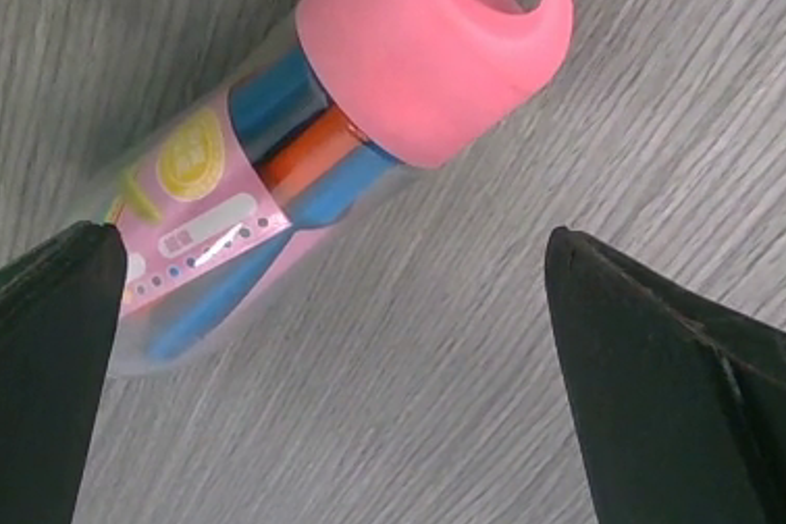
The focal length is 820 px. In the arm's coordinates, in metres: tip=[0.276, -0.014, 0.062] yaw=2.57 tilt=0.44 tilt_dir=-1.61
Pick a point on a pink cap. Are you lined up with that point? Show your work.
Pink cap: at (416, 38)
Where the gripper would land: (347, 207)
Error right in the picture ≈ 0.013 m
Error up in the picture ≈ 0.038 m
Picture right, in the arm's axes = (cos(yaw), sin(yaw)) = (cos(2.57), sin(2.57)) = (-0.841, 0.541)
Picture up, in the arm's axes = (-sin(yaw), cos(yaw)) = (-0.541, -0.841)
Move = error right × picture right + error up × picture up = 0.013 × (-0.841, 0.541) + 0.038 × (-0.541, -0.841) = (-0.031, -0.025) m
Target = tip + move = (0.276, -0.014) + (-0.031, -0.025) = (0.245, -0.039) m
Distance to move = √((-0.031)² + (-0.025)²) = 0.040 m
Lined up (within 0.02 m)? 0.040 ≥ 0.02, so no
